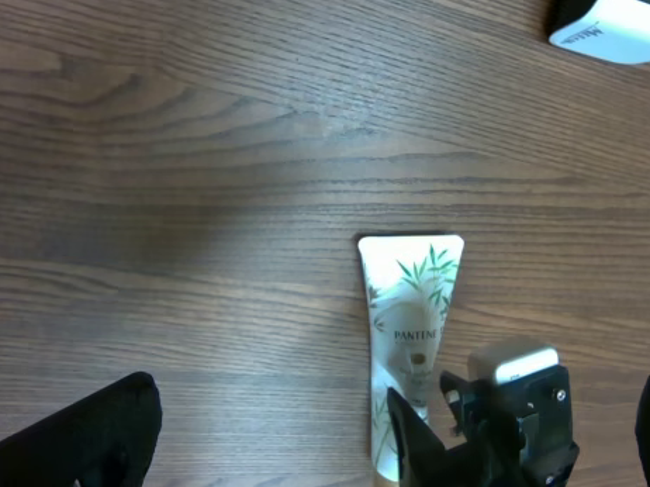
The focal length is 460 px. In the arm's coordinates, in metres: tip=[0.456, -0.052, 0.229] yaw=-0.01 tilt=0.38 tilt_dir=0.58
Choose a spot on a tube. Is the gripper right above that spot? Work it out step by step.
Tube: pixel (410, 300)
Spot straight below the gripper: (279, 205)
Offset right in the image ≈ 0.091 m
Offset up in the image ≈ -0.074 m
Image right, in the arm's axes = (cos(yaw), sin(yaw)) = (cos(-0.01), sin(-0.01)) = (1.000, -0.010)
Image up, in the arm's axes = (-sin(yaw), cos(yaw)) = (0.010, 1.000)
Move = offset right · image right + offset up · image up = 0.091 · (1.000, -0.010) + (-0.074) · (0.010, 1.000) = (0.090, -0.075) m
New position = tip + move = (0.456, -0.052) + (0.090, -0.075) = (0.546, -0.127) m
Distance to move = √(0.090² + (-0.075)²) = 0.117 m
Lined up (within 0.02 m)? 0.117 ≥ 0.02, so no
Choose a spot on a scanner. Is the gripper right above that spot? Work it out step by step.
Scanner: pixel (636, 4)
Spot straight below the gripper: (279, 205)
Offset right in the image ≈ 0.215 m
Offset up in the image ≈ 0.128 m
Image right, in the arm's axes = (cos(yaw), sin(yaw)) = (cos(-0.01), sin(-0.01)) = (1.000, -0.010)
Image up, in the arm's axes = (-sin(yaw), cos(yaw)) = (0.010, 1.000)
Move = offset right · image right + offset up · image up = 0.215 · (1.000, -0.010) + 0.128 · (0.010, 1.000) = (0.216, 0.126) m
New position = tip + move = (0.456, -0.052) + (0.216, 0.126) = (0.672, 0.074) m
Distance to move = √(0.216² + 0.126²) = 0.250 m
Lined up (within 0.02 m)? 0.250 ≥ 0.02, so no
